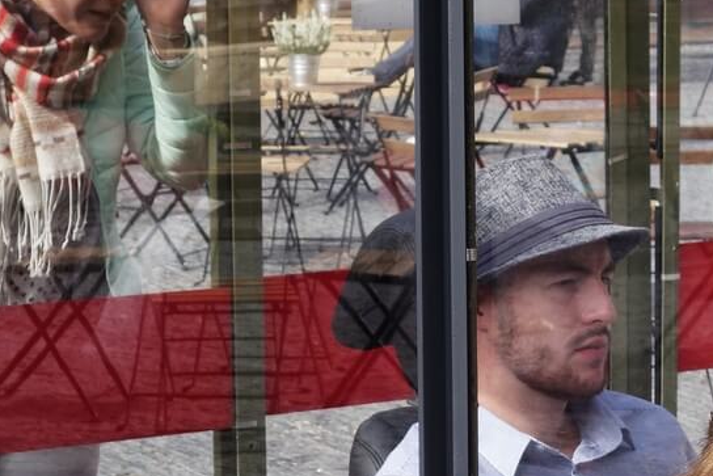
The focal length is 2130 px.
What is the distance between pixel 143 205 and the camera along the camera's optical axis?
119 inches

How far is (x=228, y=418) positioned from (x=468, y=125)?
0.66 meters

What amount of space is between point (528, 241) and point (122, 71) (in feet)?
2.73

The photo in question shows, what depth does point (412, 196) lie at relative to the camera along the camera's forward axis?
8.22ft

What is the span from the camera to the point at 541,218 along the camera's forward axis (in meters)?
2.42

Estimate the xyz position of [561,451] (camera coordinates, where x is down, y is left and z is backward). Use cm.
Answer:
(24, -23, -240)

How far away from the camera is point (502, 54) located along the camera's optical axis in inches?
95.8

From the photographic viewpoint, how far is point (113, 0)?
303cm

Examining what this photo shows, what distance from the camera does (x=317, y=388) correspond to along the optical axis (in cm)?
274

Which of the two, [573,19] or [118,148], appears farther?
[118,148]

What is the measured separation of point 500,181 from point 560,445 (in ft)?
1.01

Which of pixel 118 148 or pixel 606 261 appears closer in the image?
pixel 606 261

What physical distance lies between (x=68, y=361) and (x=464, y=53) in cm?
99

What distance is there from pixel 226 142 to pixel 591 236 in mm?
653

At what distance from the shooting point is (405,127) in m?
2.51

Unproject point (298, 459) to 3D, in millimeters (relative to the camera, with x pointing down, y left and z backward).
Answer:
(290, 77, -2786)

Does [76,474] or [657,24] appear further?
[76,474]

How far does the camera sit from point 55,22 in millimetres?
3116

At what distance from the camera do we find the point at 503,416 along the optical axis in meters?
2.46

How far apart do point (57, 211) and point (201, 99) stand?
0.38 metres

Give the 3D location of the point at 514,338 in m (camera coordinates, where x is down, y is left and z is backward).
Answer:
(0.12, -0.18, -2.45)
